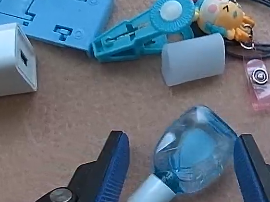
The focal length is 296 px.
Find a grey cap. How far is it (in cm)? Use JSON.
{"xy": [193, 59], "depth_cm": 12.4}
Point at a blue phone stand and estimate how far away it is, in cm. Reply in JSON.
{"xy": [45, 10], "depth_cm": 13.1}
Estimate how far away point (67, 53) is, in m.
0.133
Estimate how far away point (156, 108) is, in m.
0.129
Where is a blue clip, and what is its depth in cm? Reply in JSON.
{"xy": [142, 34], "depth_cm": 12.1}
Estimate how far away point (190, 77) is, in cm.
12.8
